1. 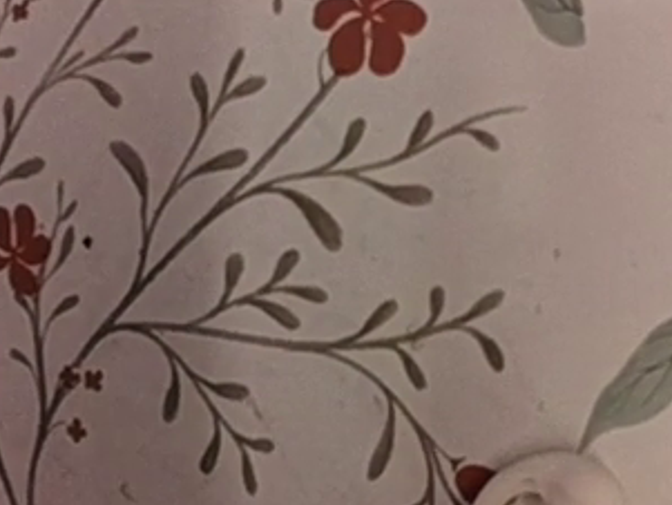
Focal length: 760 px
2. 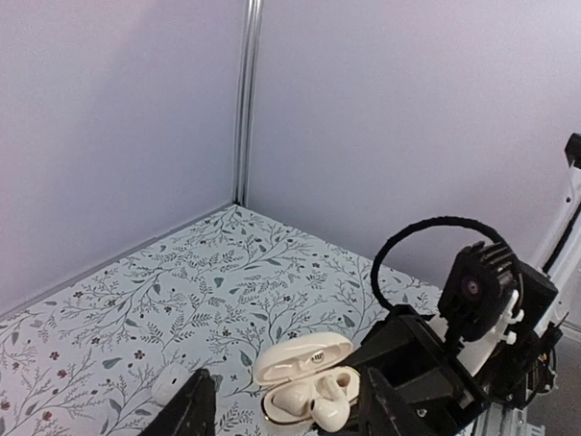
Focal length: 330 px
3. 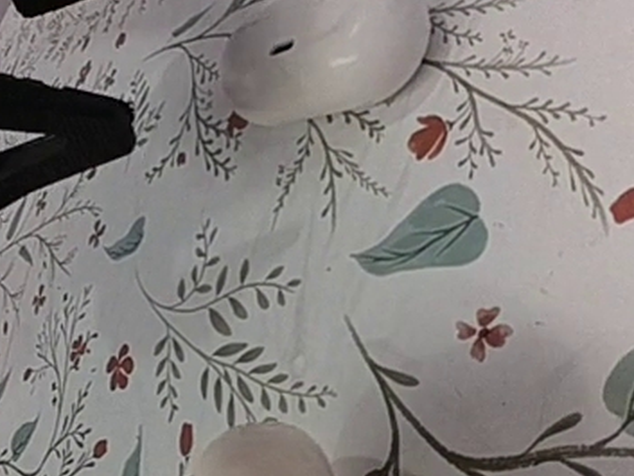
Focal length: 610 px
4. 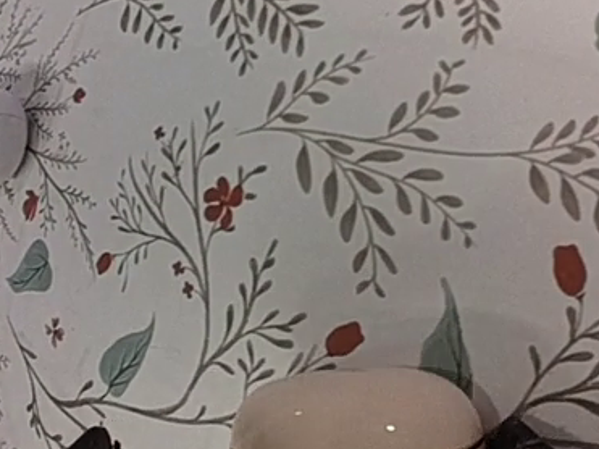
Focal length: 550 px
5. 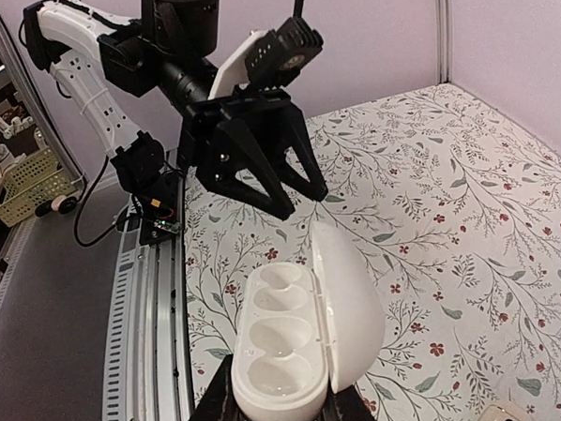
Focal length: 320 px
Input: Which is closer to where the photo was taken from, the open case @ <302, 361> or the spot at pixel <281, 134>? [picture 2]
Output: The open case @ <302, 361>
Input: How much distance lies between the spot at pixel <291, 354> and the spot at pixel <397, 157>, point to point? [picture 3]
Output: 54 mm
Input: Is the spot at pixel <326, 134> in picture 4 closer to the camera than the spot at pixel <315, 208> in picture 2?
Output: Yes
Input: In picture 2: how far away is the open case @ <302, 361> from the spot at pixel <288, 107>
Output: 721 mm
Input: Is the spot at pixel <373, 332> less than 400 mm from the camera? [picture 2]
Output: Yes
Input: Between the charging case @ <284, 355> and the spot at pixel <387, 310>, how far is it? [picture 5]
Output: 309 mm
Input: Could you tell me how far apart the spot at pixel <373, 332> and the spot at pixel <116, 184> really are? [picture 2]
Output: 568 mm
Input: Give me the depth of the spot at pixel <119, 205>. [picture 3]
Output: 238 mm
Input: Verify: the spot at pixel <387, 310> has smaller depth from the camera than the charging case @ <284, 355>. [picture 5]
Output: No
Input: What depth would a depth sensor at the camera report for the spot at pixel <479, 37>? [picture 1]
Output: 115 mm
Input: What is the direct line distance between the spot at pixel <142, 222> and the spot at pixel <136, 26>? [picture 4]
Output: 64 mm
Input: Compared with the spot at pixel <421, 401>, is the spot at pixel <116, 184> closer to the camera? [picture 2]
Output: No
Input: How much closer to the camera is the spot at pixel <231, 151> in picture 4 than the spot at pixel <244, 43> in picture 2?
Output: 612 mm
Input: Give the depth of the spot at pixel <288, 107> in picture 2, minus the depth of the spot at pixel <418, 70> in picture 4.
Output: 669 mm
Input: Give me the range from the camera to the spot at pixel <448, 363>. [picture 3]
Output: 120 mm
